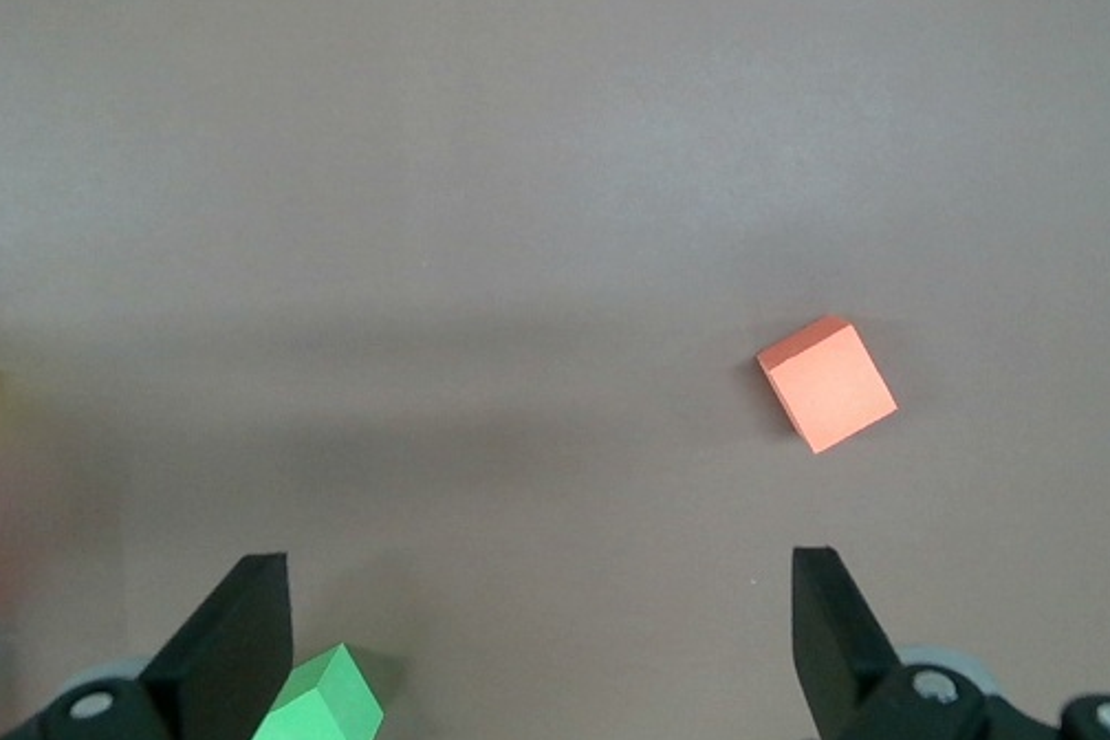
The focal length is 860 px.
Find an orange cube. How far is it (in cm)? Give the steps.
Location: (824, 377)
Edge pixels: (800, 332), (855, 433)
Span in pixels = sqrt((855 - 800)^2 + (433 - 332)^2) = 115 px
Real span ≈ 7.2 cm
Depth = focal length * real span / span in pixels = 860 * 7.2 / 115 = 53.8 cm
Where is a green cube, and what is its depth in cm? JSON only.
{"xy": [320, 725], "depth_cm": 54.9}
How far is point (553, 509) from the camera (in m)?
0.60
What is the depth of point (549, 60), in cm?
58.6
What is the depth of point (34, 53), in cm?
59.2
